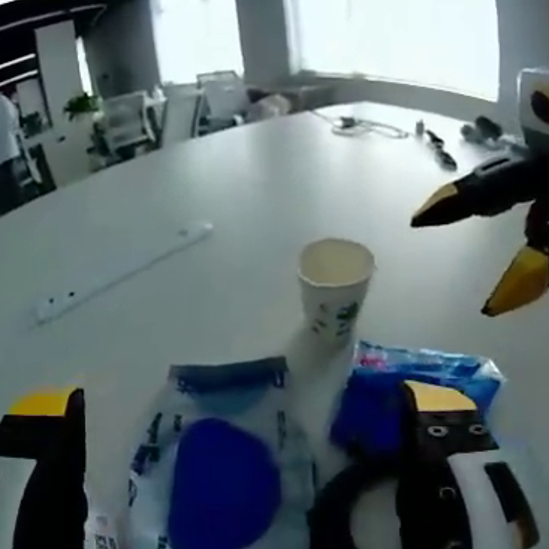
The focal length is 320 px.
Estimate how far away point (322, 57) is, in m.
2.155
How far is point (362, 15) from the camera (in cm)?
169.9
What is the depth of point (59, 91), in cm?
437.4
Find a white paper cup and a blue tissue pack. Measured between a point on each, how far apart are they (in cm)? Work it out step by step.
White paper cup: pixel (335, 265), depth ≈ 29.0 cm
Blue tissue pack: pixel (368, 412), depth ≈ 20.6 cm
Gap across the image ≈ 11.0 cm
Depth gap = 29.0 - 20.6 = 8.4 cm
Distance = √(gap across the image² + depth gap²) = √(11.0² + 8.4²) = 13.8 cm
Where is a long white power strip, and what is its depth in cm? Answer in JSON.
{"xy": [53, 305], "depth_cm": 38.1}
